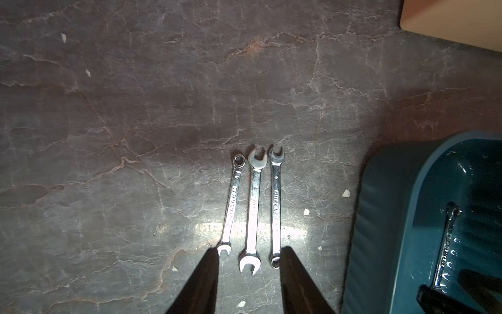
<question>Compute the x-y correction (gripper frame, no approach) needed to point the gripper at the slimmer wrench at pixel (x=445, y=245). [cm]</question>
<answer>right 24.0, down 10.1</answer>
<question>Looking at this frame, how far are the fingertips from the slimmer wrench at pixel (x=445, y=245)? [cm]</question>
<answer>27.4</answer>
